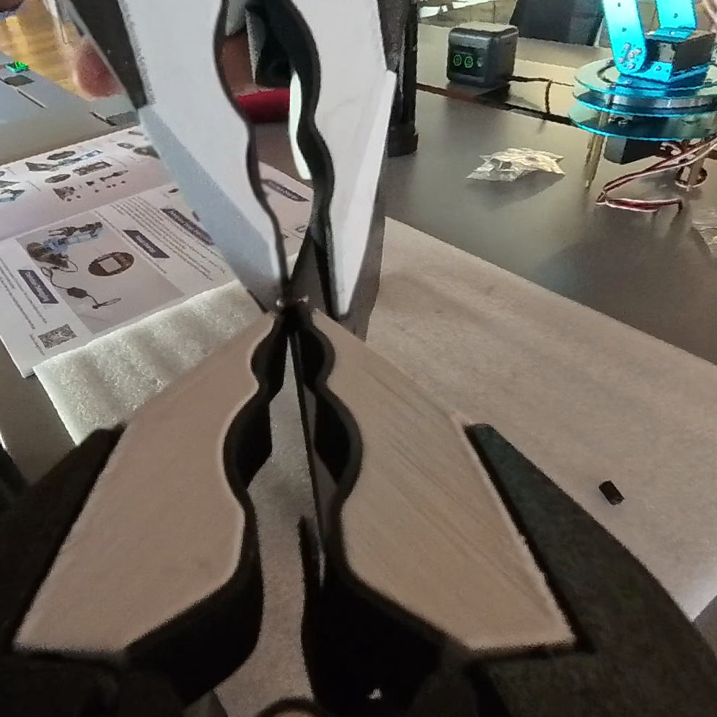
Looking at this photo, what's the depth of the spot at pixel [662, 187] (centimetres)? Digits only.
49.0

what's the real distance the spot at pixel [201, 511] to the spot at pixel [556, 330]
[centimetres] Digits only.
30.0

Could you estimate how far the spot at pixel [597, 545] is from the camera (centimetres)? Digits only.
7.8

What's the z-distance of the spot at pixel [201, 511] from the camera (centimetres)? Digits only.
7.7

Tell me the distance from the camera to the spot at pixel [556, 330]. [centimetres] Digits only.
34.4

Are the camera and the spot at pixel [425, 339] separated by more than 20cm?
yep

